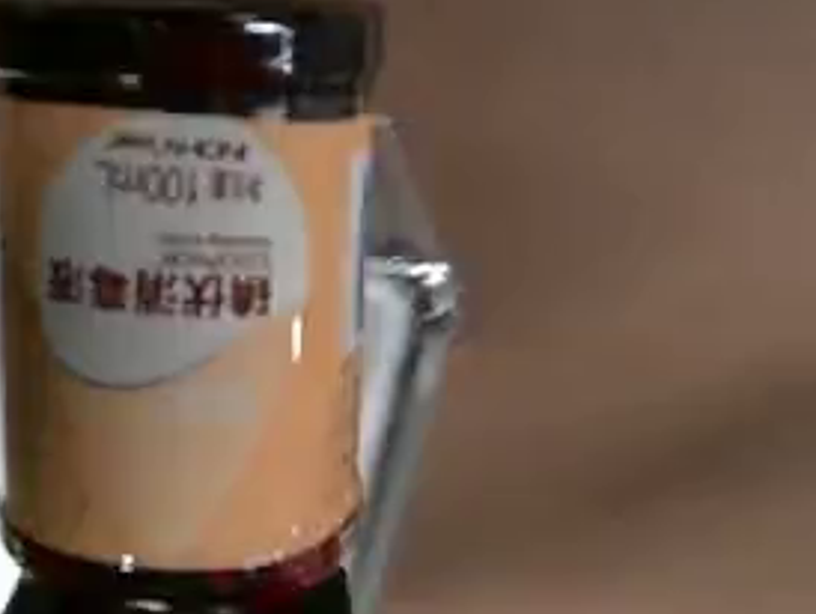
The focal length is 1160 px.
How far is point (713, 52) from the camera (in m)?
0.370
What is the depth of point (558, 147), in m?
0.383
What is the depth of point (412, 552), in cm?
46.4
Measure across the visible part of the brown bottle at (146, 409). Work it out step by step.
Actual span ≈ 3.8 cm
Edges: (1, 409), (355, 409)
Span in pixels = 355 - 1 = 354 px
